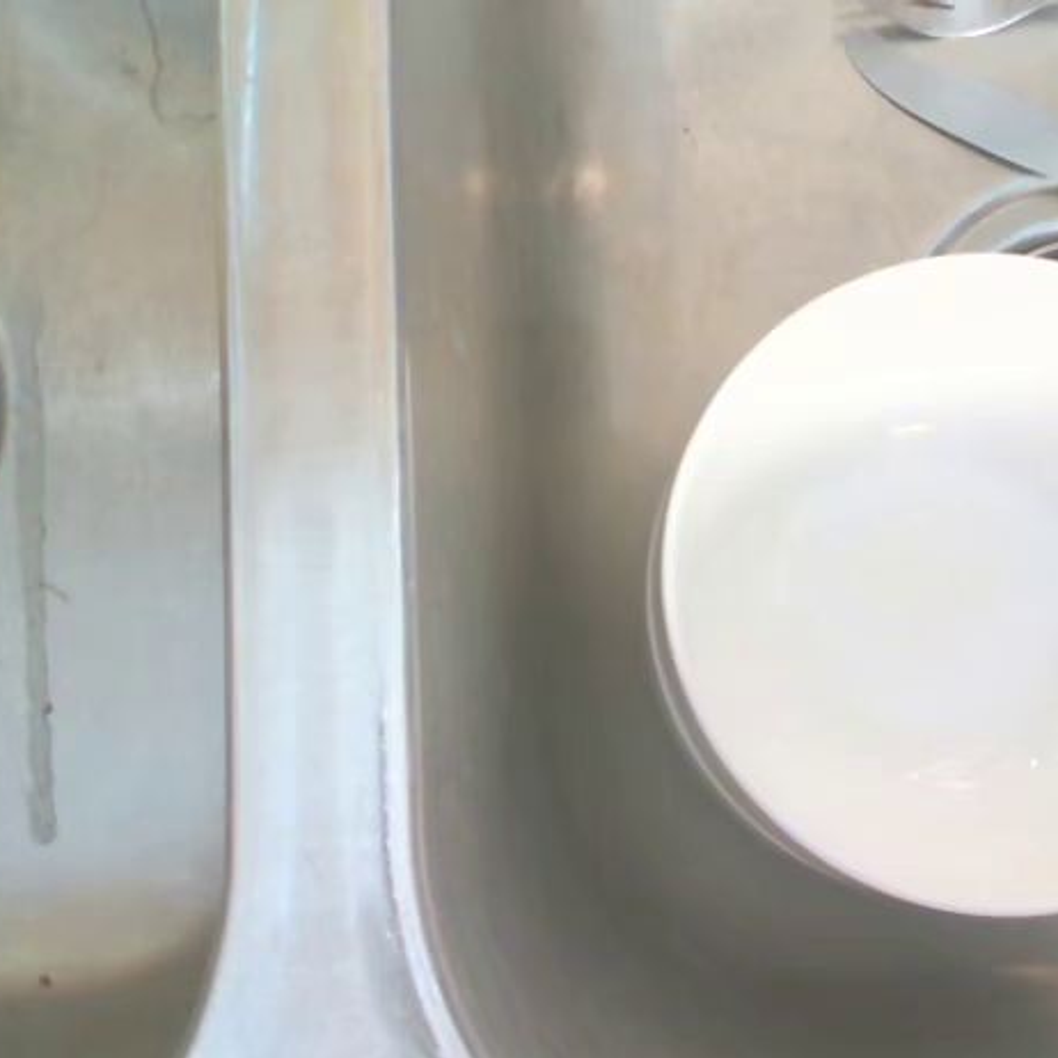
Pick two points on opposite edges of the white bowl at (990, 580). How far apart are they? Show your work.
Actual size ≈ 15.4 cm
Edges: (990, 255), (990, 914)
Size in pixels = 914 − 255 = 659 px
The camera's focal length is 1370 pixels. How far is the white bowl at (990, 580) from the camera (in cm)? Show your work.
Distance from the camera = focal length × actual size ÷ size in pixels = 1370 × 15.4 ÷ 659 = 32.0 cm
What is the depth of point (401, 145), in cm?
24.0
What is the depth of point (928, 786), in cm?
32.9
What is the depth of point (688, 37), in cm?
43.8
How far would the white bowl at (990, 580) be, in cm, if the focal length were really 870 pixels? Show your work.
Distance from the camera = focal length × actual size ÷ size in pixels = 870 × 15.4 ÷ 659 = 20.3 cm
